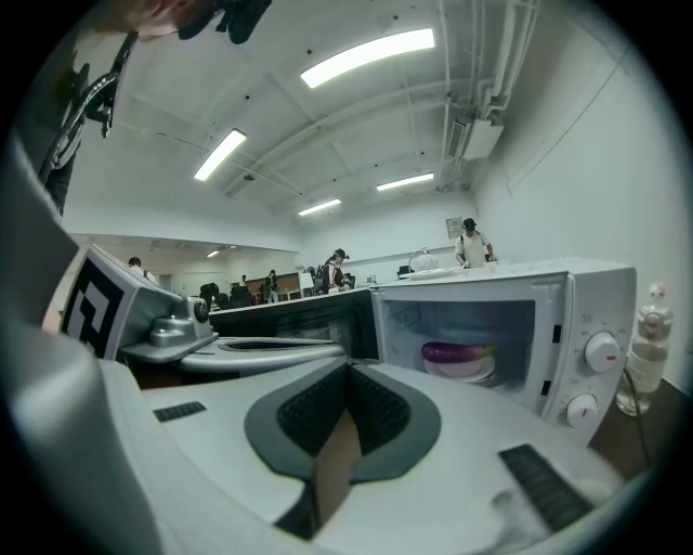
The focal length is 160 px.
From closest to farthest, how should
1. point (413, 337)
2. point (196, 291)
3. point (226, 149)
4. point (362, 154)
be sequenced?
point (413, 337), point (226, 149), point (362, 154), point (196, 291)

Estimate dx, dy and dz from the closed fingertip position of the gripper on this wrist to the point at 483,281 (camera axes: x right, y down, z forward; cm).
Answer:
(18.9, -4.3, 7.6)

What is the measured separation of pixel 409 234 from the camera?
13.549ft

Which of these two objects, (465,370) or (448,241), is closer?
(465,370)

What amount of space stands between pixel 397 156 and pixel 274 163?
249.2cm

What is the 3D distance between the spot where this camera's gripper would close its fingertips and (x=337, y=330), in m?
0.24

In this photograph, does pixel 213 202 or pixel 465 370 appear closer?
pixel 465 370

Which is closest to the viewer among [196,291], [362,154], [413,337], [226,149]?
[413,337]

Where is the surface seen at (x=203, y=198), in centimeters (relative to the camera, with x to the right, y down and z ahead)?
(-328.2, -169.6, 281.6)

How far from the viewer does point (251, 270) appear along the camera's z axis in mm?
4749

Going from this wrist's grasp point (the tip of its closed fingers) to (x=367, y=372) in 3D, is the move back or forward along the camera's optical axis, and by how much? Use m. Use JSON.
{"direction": "back", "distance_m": 0.022}

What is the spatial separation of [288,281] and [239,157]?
11.032 feet

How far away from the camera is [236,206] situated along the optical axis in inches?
140.87

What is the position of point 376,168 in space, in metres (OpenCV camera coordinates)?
(0.651, -2.370, 3.309)

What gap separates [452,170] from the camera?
2974 mm

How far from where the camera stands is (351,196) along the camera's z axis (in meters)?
4.46

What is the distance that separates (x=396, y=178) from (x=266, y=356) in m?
4.40

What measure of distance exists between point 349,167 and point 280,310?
3730 mm

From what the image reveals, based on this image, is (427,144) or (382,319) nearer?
(382,319)

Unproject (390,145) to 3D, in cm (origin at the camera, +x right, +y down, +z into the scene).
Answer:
(81.4, -242.2, 259.7)

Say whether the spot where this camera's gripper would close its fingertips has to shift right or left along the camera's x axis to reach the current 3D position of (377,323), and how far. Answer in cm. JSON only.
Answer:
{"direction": "right", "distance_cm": 7.4}

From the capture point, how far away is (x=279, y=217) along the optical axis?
4.80 m

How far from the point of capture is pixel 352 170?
129.85 inches

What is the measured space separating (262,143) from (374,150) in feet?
6.79

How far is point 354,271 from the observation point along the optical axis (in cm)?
465.3

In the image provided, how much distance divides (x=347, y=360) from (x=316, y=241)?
5.20 metres

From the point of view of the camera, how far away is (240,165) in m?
2.47
